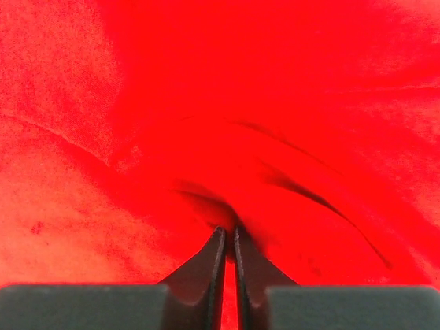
> How far must the jaws travel forward to reach the level of the red cloth located at x=240, y=142? (in metres) Answer in JSON.
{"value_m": 0.020}
> L/R offset to the red cloth located at x=240, y=142 from the tips? (in metres) Answer in JSON. Positive means left.
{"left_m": -0.005}
